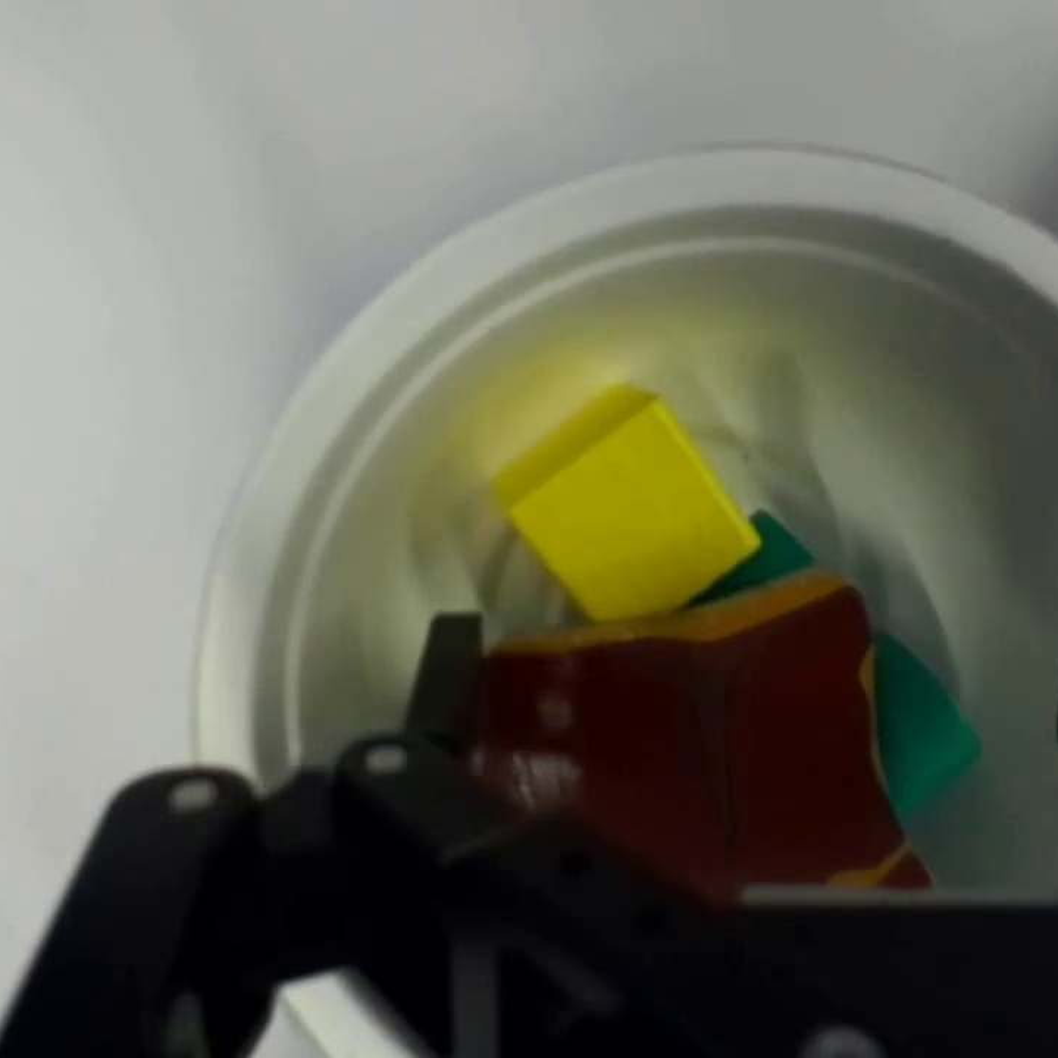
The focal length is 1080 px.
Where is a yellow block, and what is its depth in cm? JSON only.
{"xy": [628, 519], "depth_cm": 17.9}
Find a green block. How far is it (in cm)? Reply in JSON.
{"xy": [929, 739], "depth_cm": 19.0}
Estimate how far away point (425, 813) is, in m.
0.104
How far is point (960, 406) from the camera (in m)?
0.178
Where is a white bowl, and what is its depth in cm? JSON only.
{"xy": [929, 394], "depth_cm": 17.9}
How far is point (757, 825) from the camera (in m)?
0.156
